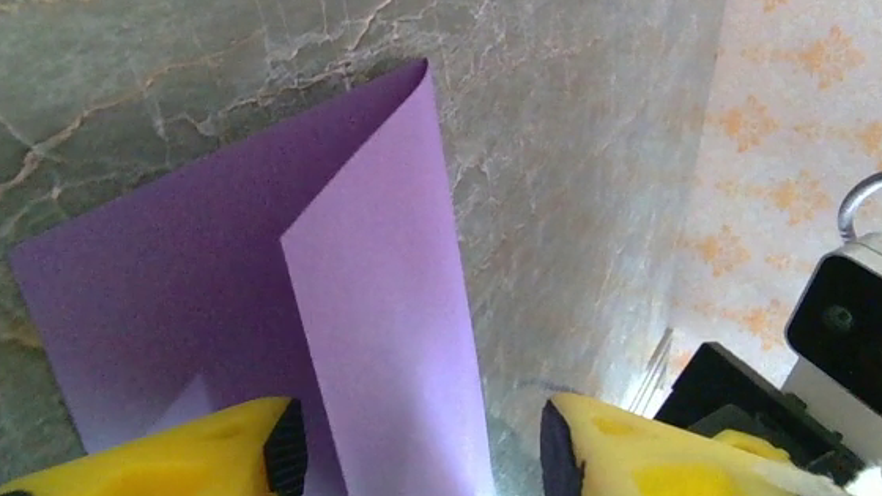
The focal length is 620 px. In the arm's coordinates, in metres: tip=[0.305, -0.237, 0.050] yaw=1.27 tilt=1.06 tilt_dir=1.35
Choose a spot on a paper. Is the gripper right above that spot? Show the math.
Paper: at (289, 265)
Spot straight below the gripper: (274, 370)
Gap right in the picture: about 0.006 m
Gap up in the picture: about 0.018 m
Picture right, in the arm's axes = (cos(yaw), sin(yaw)) = (cos(1.27), sin(1.27)) = (0.296, 0.955)
Picture up, in the arm's axes = (-sin(yaw), cos(yaw)) = (-0.955, 0.296)
Move = gap right * picture right + gap up * picture up = 0.006 * (0.296, 0.955) + 0.018 * (-0.955, 0.296) = (-0.015, 0.011) m
New position = tip + move = (0.305, -0.237) + (-0.015, 0.011) = (0.290, -0.226) m
Distance to move = sqrt((-0.015)^2 + 0.011^2) = 0.019 m
Lined up (within 0.02 m)? 0.019 < 0.02, so yes
